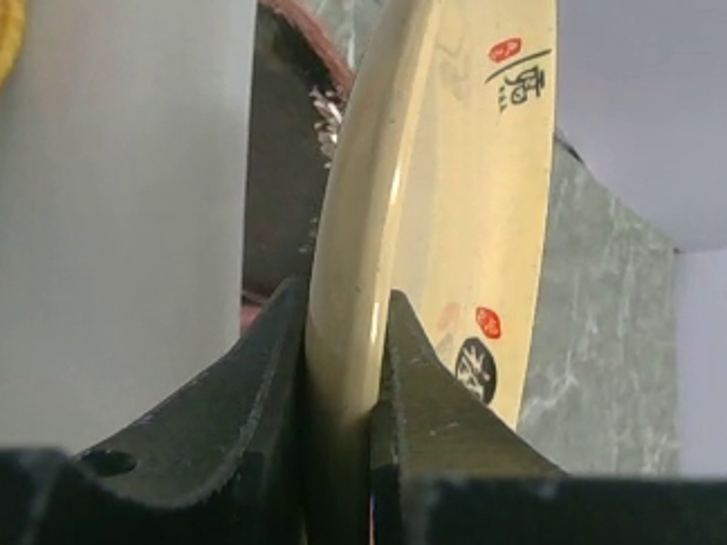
How far from the camera would you say the surface at column 687, row 37 is? I need it in centimetres. 58.8 cm
The surface at column 247, row 32: more than 20 cm from the lens or not? yes
what depth is the surface at column 452, row 209 at
I need it in centimetres. 21.2 cm
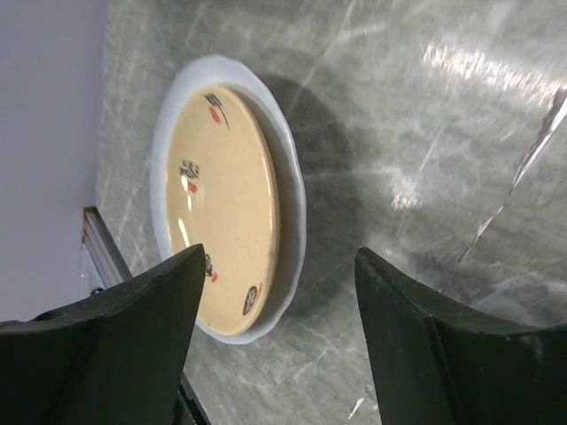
How far from the camera would you say the surface at column 446, row 374 is? I need it in centimetres. 5.9 cm
The surface at column 264, row 359: more than 10 cm from the lens or not? yes
what depth is the surface at column 309, row 360 at
I need it in centimetres. 22.6 cm
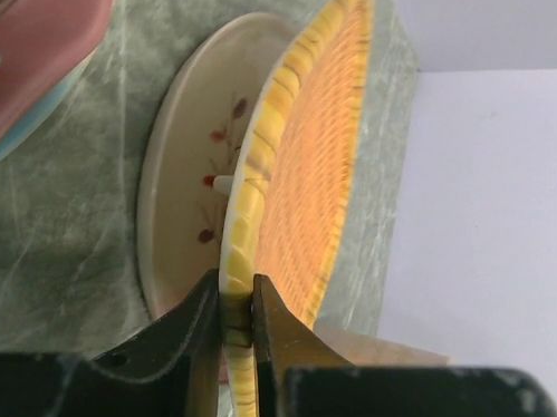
How far from the camera would you say the surface at column 505, row 319 is? I need it in centimetres. 60.6 cm
The surface at column 528, row 51: more than 130 cm from the lens or not? no
what depth is the surface at column 42, row 264 at
I need it in centimetres. 14.5 cm
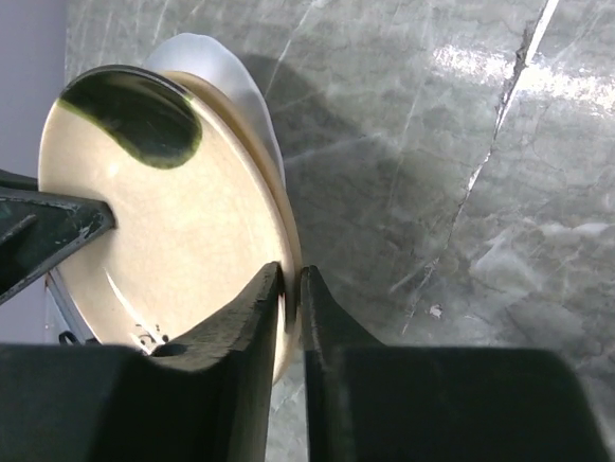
How far from the camera would you say the surface at column 177, row 232 is? I need it in centimetres. 18.8 cm
The surface at column 130, row 298: more than 10 cm from the lens or not? yes
what depth is the surface at column 294, row 89 at
I need it in centimetres. 21.8 cm
